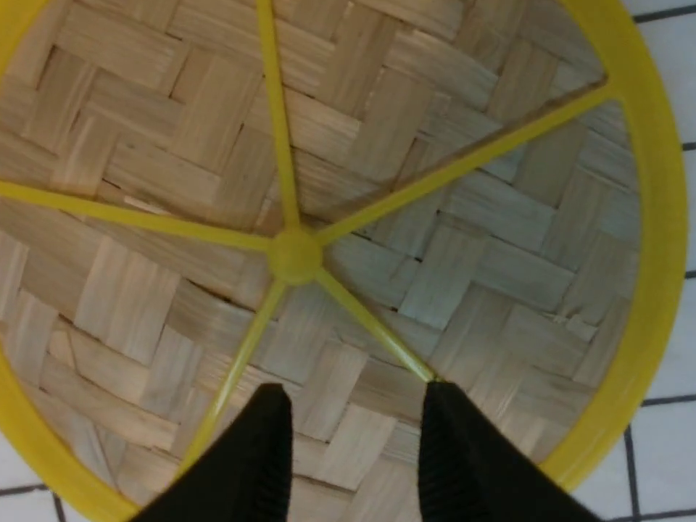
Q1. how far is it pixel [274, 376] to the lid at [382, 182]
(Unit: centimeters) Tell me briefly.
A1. Best guess: 6.0 cm.

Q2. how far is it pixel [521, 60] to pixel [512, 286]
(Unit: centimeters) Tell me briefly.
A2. Best guess: 6.1 cm.

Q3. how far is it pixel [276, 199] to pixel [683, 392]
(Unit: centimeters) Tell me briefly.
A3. Best guess: 14.3 cm.

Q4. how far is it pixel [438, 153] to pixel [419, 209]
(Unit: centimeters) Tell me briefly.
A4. Best guess: 1.6 cm.

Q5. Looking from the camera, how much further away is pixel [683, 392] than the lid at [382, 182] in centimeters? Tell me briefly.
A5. Looks like 3.8 cm.

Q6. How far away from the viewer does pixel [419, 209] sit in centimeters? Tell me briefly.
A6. Depth: 17.3 cm.

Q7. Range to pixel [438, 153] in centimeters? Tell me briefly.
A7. It's roughly 17.4 cm from the lens.

